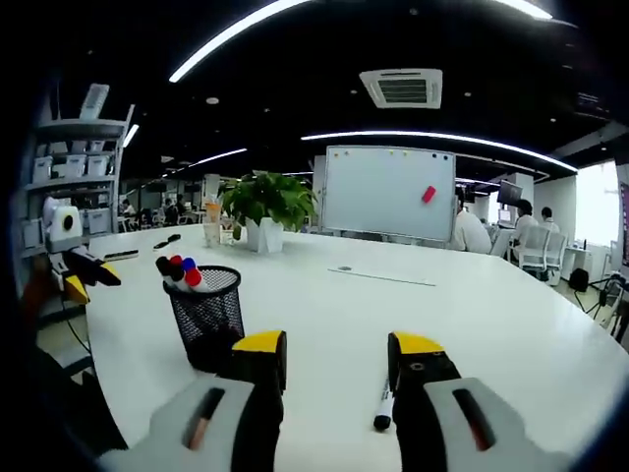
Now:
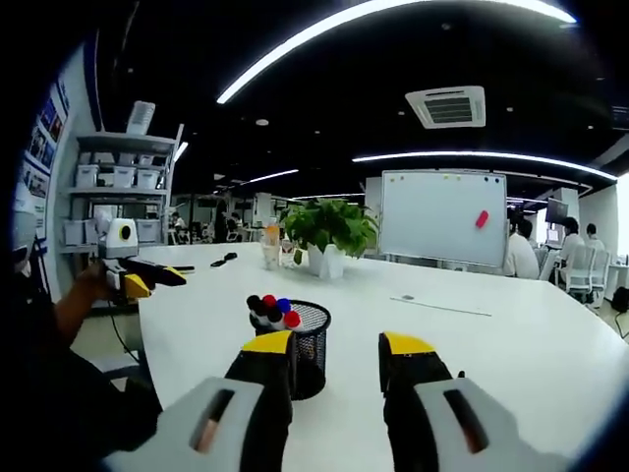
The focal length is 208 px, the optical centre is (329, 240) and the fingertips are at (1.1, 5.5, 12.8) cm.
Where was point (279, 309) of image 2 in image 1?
[182, 267]
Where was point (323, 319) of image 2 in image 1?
[233, 280]
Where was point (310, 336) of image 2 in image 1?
[215, 298]
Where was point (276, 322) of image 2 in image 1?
[178, 281]
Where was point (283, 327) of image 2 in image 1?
[187, 289]
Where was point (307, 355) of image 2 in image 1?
[216, 319]
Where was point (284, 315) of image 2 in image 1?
[186, 273]
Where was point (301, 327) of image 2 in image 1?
[204, 287]
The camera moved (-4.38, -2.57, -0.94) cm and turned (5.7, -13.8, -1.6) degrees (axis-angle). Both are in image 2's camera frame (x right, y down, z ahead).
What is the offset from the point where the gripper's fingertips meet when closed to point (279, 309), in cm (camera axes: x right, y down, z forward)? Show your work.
Same point in image 1: (182, 267)
Lens distortion: too large to triangulate
Depth ≈ 17.4 cm
Right of the camera ≈ -4.4 cm
Down from the camera ≈ 6.1 cm
From the fingertips = (right, down, depth) - fingertips = (-4.4, 6.1, 17.4) - (1.1, 5.5, 12.8) = (-5.5, 0.6, 4.6) cm
Between the fingers? no
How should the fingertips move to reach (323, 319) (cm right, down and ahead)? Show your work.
Same point in image 1: (233, 280)
Lens distortion: too large to triangulate
Depth ≈ 21.9 cm
Right of the camera ≈ -0.7 cm
Down from the camera ≈ 8.7 cm
From the fingertips = (right, down, depth) - fingertips = (-0.7, 8.7, 21.9) - (1.1, 5.5, 12.8) = (-1.8, 3.2, 9.1) cm
Between the fingers? no
